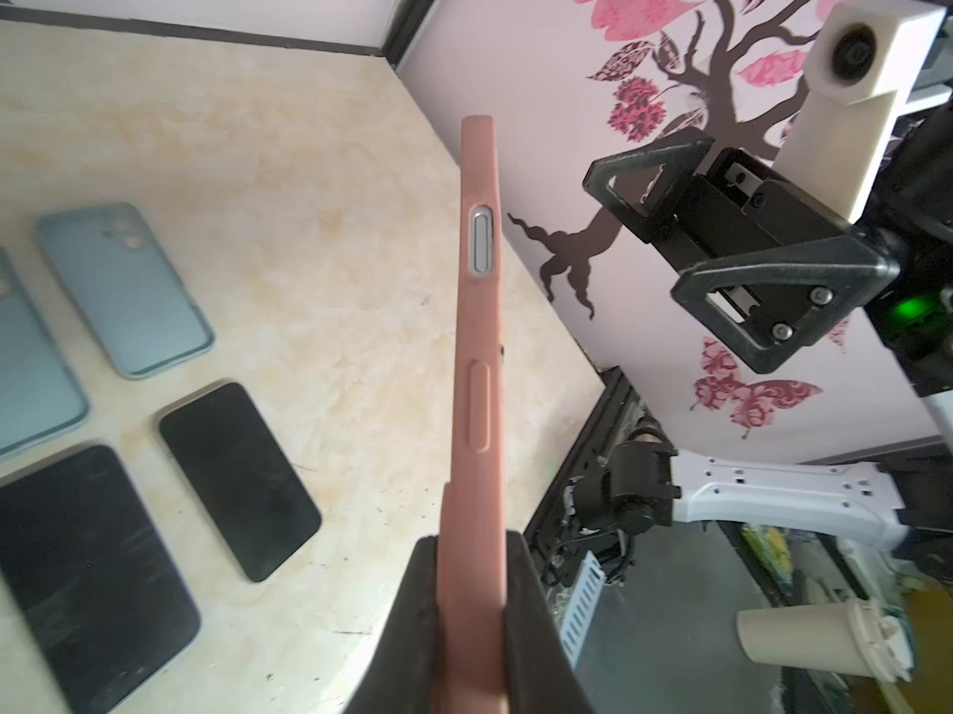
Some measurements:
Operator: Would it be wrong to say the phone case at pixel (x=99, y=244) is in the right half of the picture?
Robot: Yes.
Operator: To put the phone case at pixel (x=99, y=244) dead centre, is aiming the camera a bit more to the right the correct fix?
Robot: No.
